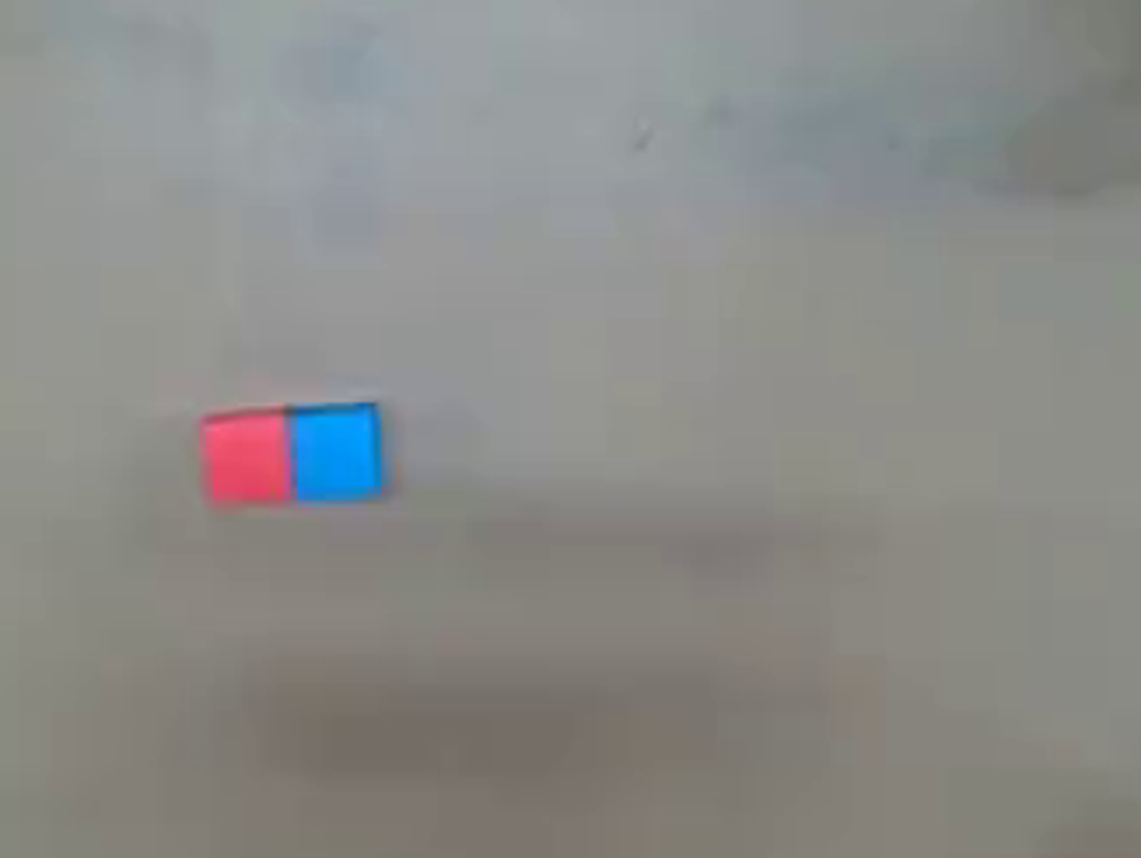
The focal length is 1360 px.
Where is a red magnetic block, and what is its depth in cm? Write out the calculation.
Pixel: (246, 443)
Opposite edges: (246, 411), (246, 502)
Apparent size = 502 - 411 = 91 px
Physical size ~ 4.0 cm
Depth = focal length * physical size / apparent size = 1360 * 4.0 / 91 = 59.8 cm
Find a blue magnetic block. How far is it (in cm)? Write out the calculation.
Pixel: (334, 436)
Opposite edges: (334, 409), (339, 499)
Apparent size = sqrt((339 - 334)**2 + (499 - 409)**2) = 90 px
Physical size ~ 3.9 cm
Depth = focal length * physical size / apparent size = 1360 * 3.9 / 90 = 58.9 cm
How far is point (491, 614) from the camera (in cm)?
59.9
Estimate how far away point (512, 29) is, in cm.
55.4
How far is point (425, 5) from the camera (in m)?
0.55
